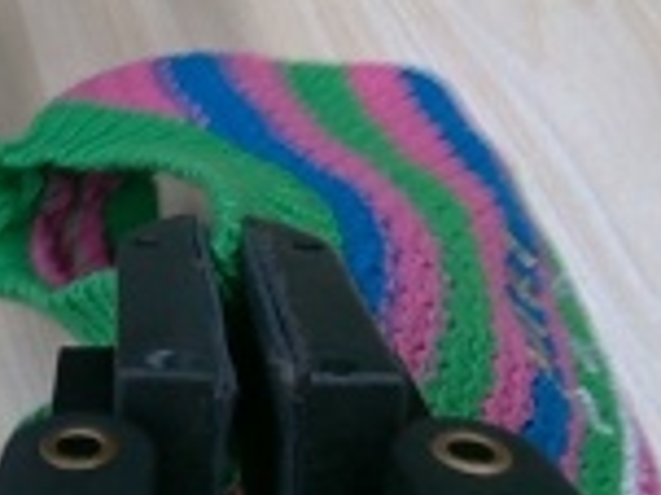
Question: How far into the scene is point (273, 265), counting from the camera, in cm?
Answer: Its depth is about 10 cm.

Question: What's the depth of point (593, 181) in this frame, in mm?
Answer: It's 256 mm away.

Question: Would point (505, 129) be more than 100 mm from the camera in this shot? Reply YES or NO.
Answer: YES

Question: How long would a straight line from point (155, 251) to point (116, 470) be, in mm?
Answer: Roughly 40 mm in a straight line.

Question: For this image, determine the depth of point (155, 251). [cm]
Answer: Maybe 10 cm.

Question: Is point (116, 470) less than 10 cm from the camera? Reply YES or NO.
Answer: YES

